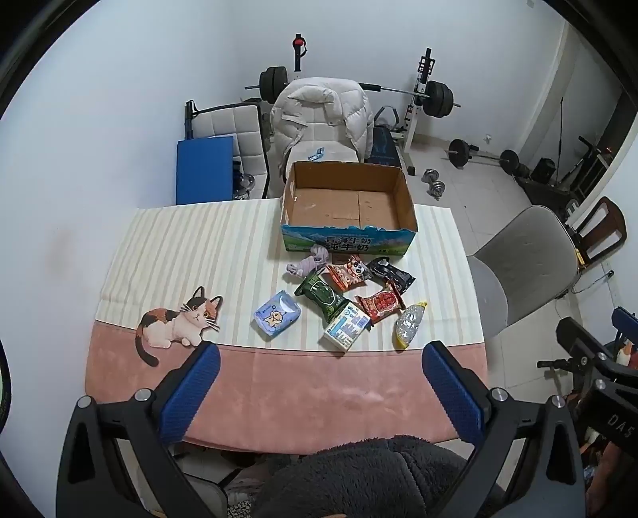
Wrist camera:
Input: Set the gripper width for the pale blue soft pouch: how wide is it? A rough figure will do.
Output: 4 inches.
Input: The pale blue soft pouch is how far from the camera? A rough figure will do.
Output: 21 inches.
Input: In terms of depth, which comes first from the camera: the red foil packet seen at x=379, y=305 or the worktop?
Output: The worktop.
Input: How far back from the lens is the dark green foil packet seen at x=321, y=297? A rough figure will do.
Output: 22 inches.
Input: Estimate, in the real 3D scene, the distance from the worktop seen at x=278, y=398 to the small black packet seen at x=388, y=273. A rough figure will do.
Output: 15 inches.
